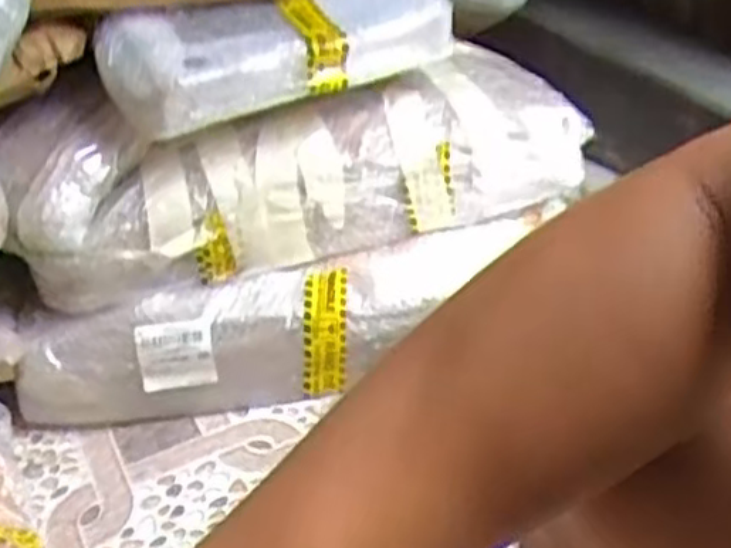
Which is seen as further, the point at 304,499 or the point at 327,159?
the point at 327,159

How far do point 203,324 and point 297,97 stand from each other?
264 millimetres

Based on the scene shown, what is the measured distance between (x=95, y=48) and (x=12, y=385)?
1.215 ft

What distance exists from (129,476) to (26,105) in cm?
42.9

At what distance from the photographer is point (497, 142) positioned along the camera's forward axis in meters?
1.102

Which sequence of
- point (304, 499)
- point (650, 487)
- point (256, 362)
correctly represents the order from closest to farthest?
point (304, 499) → point (650, 487) → point (256, 362)

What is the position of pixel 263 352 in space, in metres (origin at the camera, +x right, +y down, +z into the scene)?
(-0.110, 0.085, 1.028)

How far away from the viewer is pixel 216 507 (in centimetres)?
95.9

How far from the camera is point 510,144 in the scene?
1.107m

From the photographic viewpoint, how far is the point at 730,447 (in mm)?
297

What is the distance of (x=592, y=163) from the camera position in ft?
4.148

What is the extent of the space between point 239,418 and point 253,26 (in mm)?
427

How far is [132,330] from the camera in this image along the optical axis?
1014 mm

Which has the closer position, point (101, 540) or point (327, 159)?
point (101, 540)

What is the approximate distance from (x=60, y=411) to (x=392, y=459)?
32.98 inches

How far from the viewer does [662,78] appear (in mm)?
1254

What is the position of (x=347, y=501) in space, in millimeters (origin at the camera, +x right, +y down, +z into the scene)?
(-5, 65, 271)

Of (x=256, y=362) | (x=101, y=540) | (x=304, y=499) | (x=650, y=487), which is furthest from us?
(x=256, y=362)

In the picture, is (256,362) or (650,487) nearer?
(650,487)

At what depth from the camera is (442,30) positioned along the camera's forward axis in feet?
3.606

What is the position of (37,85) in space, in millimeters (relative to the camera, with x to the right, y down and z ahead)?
(-346, -199, 1018)

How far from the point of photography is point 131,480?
39.03 inches

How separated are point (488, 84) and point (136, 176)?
44.4cm
